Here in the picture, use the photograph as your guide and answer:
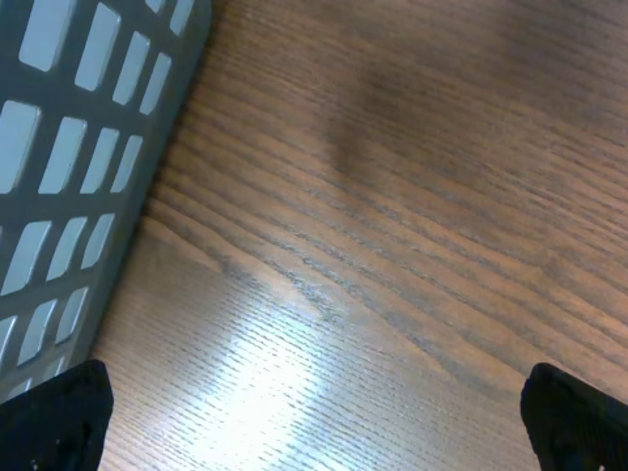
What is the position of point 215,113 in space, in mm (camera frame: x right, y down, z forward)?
(-54, -67, 232)

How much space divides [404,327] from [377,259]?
0.04 meters

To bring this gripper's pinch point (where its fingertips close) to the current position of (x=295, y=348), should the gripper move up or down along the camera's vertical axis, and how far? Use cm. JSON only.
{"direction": "down", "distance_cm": 2.8}

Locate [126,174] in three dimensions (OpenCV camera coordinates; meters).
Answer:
(-0.085, -0.027, 0.191)

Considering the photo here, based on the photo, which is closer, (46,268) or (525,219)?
(46,268)

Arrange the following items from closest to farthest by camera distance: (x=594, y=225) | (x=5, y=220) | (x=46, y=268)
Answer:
(x=5, y=220), (x=46, y=268), (x=594, y=225)

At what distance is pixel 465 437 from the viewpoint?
0.22 m

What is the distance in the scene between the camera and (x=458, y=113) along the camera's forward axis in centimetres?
21.4

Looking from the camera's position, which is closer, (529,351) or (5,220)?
(5,220)

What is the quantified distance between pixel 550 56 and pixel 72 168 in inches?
8.58

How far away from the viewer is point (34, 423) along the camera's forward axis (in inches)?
2.80

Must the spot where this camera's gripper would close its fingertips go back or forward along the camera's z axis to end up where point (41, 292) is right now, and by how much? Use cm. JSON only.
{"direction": "forward", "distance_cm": 6.5}

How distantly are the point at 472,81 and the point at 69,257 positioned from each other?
0.664ft

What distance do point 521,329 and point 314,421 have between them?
12.0 centimetres

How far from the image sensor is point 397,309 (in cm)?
22.3

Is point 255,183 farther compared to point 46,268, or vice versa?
point 255,183

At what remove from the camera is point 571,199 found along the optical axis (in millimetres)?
208

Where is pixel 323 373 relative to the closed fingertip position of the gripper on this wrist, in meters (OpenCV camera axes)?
(0.006, 0.041, 0.135)

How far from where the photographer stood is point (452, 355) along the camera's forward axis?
0.22 m

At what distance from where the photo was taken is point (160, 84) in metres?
0.19

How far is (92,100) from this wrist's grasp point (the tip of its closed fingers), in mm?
121

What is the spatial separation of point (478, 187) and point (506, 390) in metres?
0.10

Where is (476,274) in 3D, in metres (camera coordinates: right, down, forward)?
(0.083, 0.020, 0.216)

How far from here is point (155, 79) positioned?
18.7cm

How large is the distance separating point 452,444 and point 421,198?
131mm

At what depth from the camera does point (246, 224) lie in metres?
0.23

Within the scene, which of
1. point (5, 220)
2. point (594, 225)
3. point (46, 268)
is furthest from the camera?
point (594, 225)
